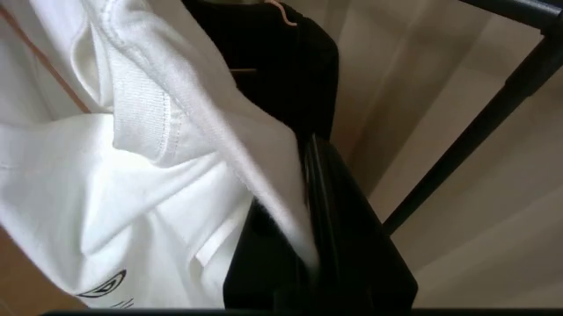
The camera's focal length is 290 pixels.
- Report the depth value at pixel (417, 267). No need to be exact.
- The distance between the lens and pixel (417, 267) is 88 centimetres.
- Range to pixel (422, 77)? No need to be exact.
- Measured from the camera, pixel (422, 77) is 50 centimetres away.
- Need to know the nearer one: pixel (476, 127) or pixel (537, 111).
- Pixel (476, 127) and pixel (537, 111) differ in depth, and the closer of them is pixel (476, 127).
